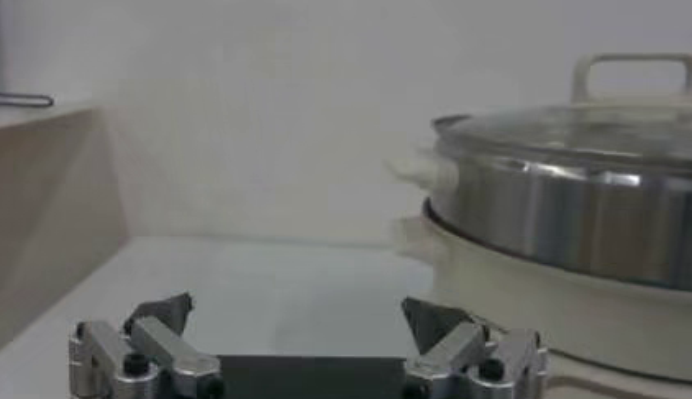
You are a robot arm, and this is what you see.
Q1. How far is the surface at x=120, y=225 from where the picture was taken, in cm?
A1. Somewhere near 81.4 centimeters.

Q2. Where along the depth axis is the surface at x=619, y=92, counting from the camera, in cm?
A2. Roughly 77.3 centimeters.

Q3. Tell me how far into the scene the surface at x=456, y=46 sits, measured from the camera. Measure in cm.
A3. 76.2 centimeters from the camera.

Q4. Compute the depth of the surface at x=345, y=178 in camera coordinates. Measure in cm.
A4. Maybe 79.8 centimeters.

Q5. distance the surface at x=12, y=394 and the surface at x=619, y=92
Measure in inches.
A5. Close to 31.4 inches.

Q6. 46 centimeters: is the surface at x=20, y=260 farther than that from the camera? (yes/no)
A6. Yes.

